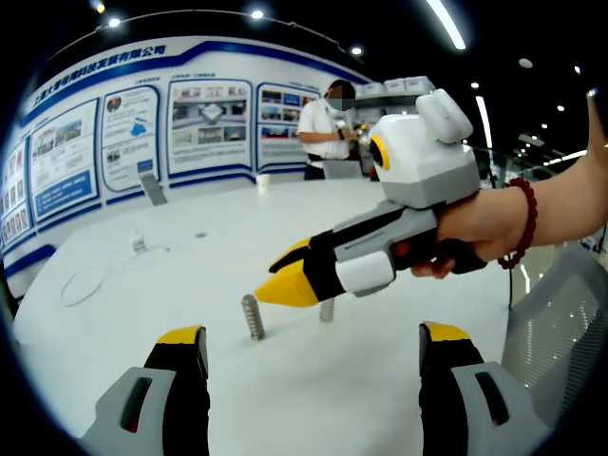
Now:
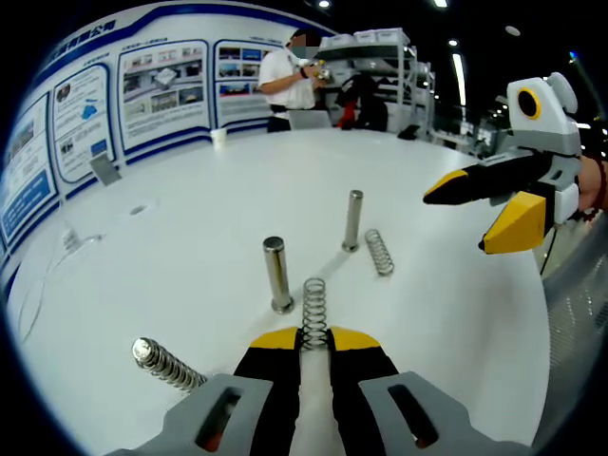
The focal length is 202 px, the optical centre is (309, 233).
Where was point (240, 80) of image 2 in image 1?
[281, 124]
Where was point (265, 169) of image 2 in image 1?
[303, 218]
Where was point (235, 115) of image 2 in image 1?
[274, 157]
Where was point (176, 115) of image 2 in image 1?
[220, 150]
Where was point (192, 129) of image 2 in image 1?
[234, 166]
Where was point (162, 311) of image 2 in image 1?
[235, 298]
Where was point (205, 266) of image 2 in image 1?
[264, 278]
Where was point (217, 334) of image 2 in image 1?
[271, 311]
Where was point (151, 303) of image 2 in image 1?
[226, 294]
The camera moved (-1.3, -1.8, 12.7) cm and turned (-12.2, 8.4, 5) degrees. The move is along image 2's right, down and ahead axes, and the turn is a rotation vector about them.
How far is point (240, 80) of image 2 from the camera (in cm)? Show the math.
Match in image 1: (281, 124)
Lens distortion: too large to triangulate
Depth by eye: about 169.3 cm
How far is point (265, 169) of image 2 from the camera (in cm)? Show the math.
Match in image 1: (303, 218)
Lens distortion: small
Without the rotation = (303, 218) rotated by (12.2, -8.4, -5) degrees = (269, 175)
Shift in y = 175 - 169 = 6 px, too small to triangulate
Depth by eye: about 42.4 cm
